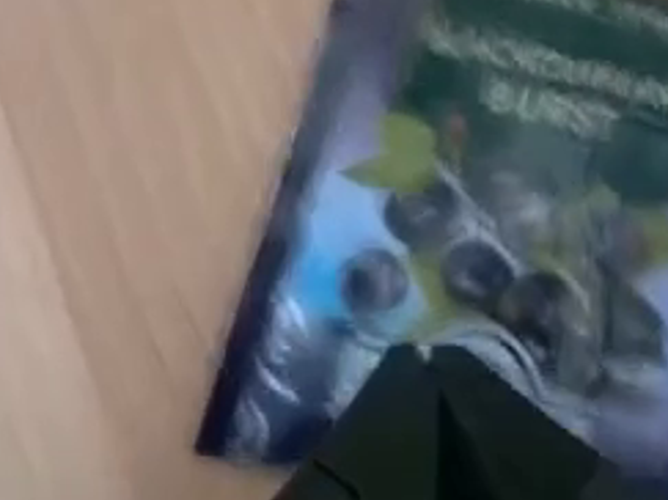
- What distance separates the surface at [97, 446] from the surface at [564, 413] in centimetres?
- 6 cm
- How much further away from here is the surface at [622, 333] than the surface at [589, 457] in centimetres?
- 4 cm
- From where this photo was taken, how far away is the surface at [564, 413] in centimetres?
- 11 cm
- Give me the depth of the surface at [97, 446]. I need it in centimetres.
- 12 cm
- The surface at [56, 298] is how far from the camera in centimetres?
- 13 cm
